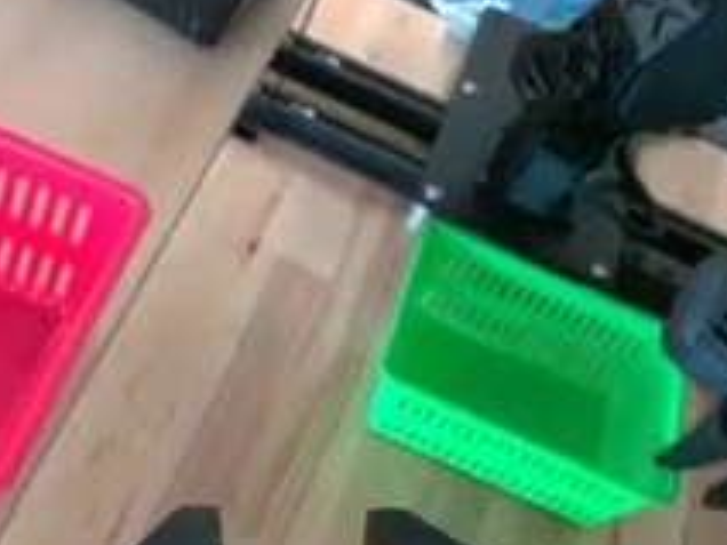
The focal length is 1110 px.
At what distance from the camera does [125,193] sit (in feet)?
1.108

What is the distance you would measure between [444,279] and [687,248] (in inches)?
8.00

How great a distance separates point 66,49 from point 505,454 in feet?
0.919

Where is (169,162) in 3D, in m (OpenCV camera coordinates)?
(-0.076, -0.042, 0.431)

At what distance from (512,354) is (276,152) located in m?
0.186

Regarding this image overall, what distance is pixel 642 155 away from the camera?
2.551 feet

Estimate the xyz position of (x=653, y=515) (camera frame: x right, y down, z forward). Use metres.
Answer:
(0.152, 0.131, 0.609)

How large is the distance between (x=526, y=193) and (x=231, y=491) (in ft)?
0.877

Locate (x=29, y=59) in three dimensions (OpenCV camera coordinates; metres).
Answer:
(-0.134, -0.085, 0.437)

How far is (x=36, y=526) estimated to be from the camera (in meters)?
0.471

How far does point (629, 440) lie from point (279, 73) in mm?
309

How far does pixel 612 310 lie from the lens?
0.611 meters

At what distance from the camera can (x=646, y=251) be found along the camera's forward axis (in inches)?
27.78

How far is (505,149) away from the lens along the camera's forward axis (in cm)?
67.7

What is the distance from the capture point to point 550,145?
65.5cm

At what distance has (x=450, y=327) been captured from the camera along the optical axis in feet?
2.081

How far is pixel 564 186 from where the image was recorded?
669 mm
